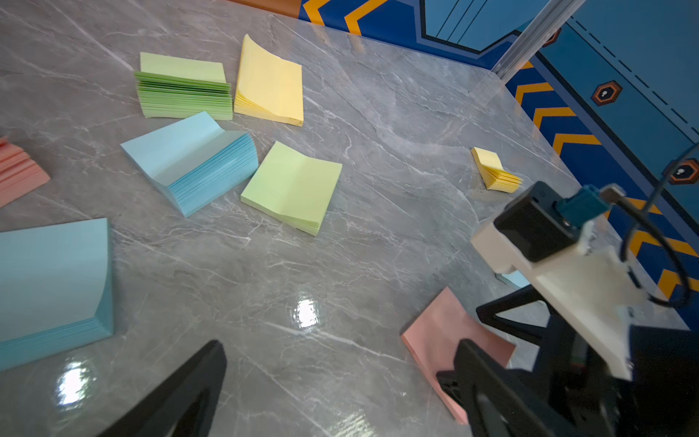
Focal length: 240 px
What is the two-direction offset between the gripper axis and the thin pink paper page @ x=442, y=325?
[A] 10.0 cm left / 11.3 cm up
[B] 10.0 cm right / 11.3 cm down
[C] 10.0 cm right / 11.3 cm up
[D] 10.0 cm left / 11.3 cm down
[B]
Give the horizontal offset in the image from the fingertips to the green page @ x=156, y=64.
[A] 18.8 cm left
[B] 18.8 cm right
[A]
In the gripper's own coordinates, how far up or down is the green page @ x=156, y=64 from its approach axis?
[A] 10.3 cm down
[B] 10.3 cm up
[B]
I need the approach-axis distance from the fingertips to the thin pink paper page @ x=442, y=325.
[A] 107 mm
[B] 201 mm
[A]
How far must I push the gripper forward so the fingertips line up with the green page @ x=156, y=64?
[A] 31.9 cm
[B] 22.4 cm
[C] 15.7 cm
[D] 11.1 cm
[B]
